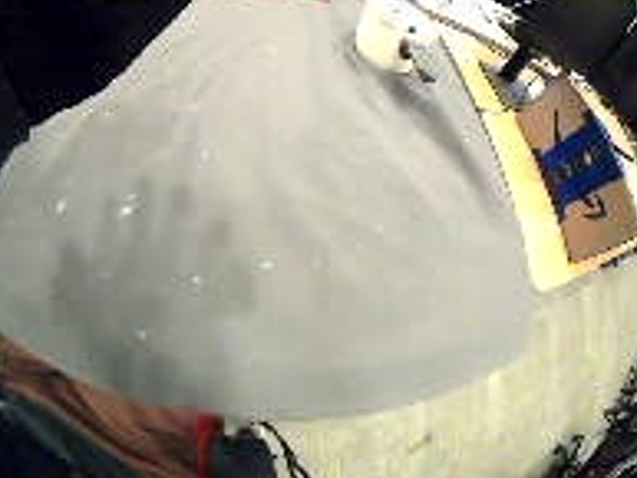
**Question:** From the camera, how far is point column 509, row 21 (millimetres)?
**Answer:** 687

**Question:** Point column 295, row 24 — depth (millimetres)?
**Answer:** 299

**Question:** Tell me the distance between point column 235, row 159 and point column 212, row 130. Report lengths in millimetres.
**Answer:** 40

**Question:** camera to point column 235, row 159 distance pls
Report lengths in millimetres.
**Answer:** 210

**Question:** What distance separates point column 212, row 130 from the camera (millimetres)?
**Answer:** 210

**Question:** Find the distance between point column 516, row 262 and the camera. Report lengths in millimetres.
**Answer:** 279

